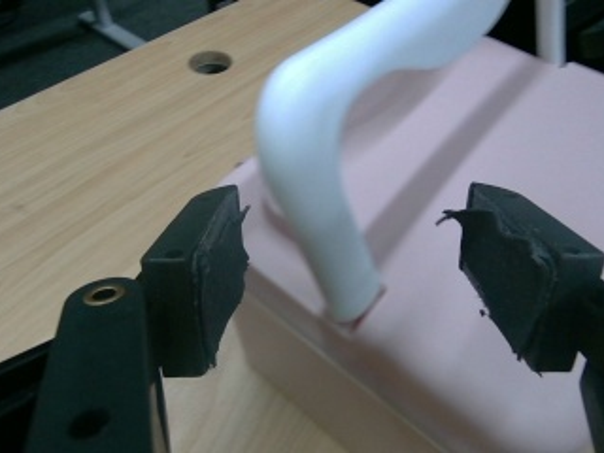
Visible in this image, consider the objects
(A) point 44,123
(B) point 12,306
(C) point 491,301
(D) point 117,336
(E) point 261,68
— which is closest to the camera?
(D) point 117,336

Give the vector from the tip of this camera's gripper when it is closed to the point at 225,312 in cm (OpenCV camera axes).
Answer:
(-2.8, 2.4, -1.5)

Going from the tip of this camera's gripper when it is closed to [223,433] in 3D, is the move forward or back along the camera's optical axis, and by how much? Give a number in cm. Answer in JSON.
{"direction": "forward", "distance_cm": 13.9}

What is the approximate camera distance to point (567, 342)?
77mm

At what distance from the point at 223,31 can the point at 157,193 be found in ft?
0.90

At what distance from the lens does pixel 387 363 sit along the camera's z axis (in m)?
0.14

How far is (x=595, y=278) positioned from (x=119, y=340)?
0.08 meters

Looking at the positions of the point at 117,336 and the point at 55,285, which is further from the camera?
the point at 55,285

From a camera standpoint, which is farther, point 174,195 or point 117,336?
point 174,195

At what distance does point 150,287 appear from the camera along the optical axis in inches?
3.05

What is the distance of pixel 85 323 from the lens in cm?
6.7

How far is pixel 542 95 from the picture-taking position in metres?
0.23

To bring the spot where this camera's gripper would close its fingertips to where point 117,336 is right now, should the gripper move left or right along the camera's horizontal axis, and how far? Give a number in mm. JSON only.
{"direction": "left", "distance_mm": 39}

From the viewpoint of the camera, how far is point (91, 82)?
1.481 ft

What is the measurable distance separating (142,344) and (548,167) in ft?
0.67

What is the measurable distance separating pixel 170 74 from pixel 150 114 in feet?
0.23

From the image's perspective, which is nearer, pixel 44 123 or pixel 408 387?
pixel 408 387

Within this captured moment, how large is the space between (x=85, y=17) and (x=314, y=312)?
2016 mm

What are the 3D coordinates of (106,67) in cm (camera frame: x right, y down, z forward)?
(-21.8, -17.9, 47.0)

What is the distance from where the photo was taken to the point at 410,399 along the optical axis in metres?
0.14

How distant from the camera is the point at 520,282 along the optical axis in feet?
0.27

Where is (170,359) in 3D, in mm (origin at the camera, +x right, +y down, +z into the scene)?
(-26, 26, 82)

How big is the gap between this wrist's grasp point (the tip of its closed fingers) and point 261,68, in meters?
0.41

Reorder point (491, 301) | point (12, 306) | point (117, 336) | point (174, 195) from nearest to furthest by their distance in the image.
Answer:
1. point (117, 336)
2. point (491, 301)
3. point (12, 306)
4. point (174, 195)

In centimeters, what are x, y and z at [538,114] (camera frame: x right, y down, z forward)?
(13.0, -6.2, 21.7)

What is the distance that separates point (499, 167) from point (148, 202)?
27.4cm

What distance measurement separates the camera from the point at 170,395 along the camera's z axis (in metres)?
0.26
